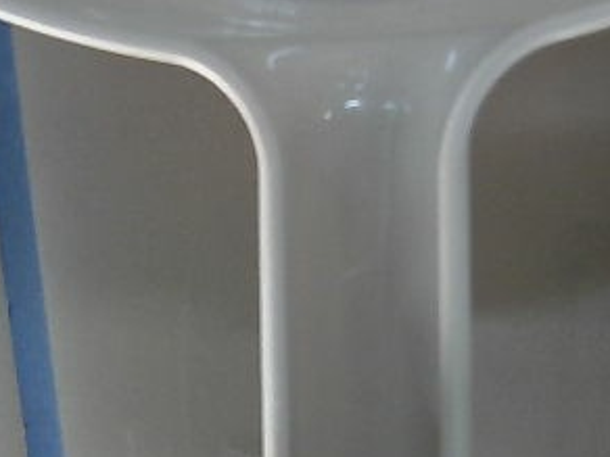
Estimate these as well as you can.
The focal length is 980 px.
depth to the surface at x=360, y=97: 0.156 m
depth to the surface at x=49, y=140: 0.228 m
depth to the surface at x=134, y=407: 0.238 m
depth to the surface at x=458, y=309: 0.151 m
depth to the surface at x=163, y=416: 0.237 m
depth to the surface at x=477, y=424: 0.228 m
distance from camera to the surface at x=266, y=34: 0.160 m
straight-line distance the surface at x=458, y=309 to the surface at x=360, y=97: 0.037 m
